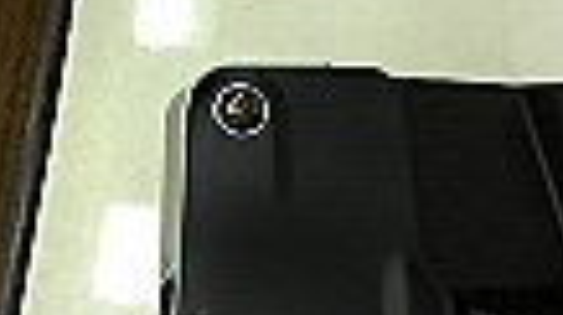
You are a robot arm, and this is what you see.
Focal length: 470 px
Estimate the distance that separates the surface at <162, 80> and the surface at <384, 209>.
Roughly 0.44 m.
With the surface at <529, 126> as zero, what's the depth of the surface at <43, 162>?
Roughly 0.13 m.
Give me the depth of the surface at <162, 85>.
Roughly 0.73 m.
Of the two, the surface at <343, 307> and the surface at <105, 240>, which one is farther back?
The surface at <105, 240>.
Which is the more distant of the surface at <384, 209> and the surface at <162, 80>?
The surface at <162, 80>.
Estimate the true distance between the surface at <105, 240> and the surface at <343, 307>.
Roughly 0.40 m.
